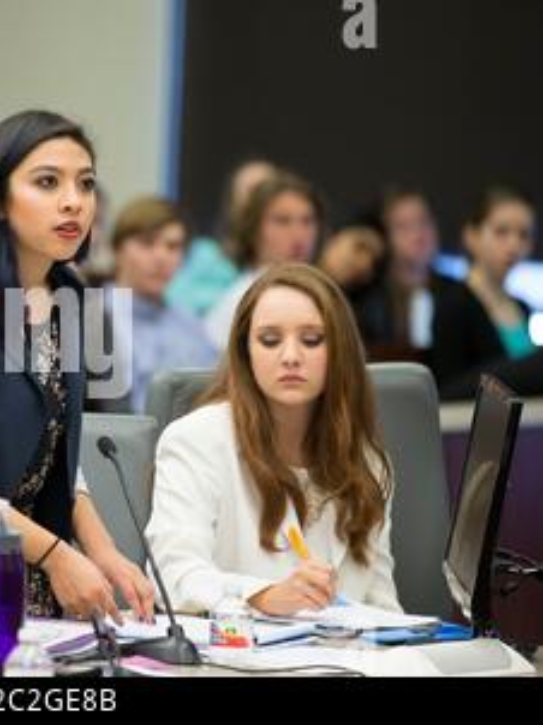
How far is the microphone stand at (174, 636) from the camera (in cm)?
622.1
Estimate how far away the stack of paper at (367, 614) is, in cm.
697.7
